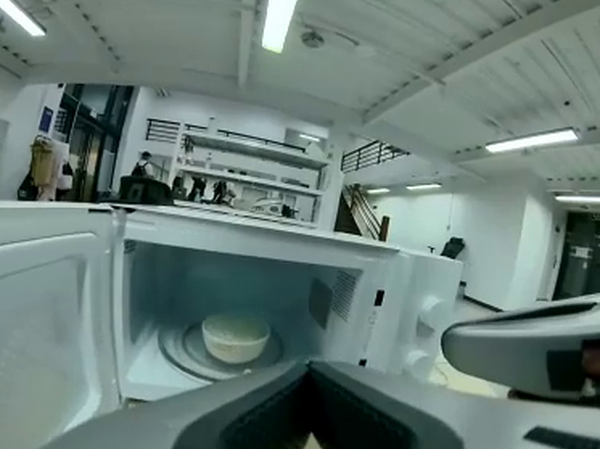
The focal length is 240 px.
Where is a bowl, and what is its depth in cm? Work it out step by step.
Pixel: (237, 338)
Endpoints: (203, 337), (269, 337)
Apparent size = 269 - 203 = 66 px
True size ≈ 9.2 cm
Distance = focal length * true size / apparent size = 240 * 9.2 / 66 = 33.5 cm
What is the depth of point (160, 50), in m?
2.369
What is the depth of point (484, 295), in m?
4.380
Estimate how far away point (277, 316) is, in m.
0.531
